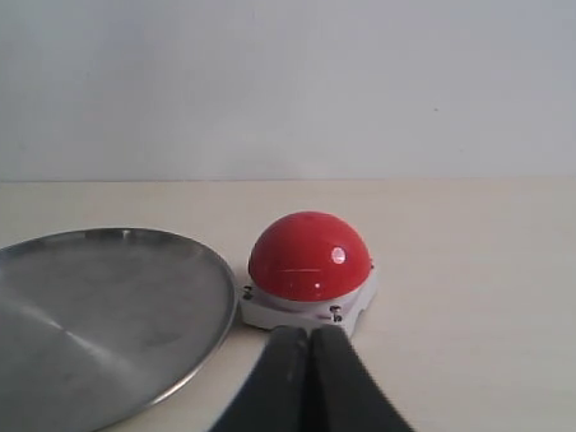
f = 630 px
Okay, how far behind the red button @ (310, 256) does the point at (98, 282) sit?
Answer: 96 mm
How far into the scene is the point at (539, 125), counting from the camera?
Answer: 670 mm
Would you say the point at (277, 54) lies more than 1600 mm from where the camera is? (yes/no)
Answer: no
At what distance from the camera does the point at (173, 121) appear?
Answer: 709 mm
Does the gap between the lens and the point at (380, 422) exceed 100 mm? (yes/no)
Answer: no
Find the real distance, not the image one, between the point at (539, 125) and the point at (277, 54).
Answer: 292 mm
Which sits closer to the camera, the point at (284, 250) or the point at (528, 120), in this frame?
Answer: the point at (284, 250)
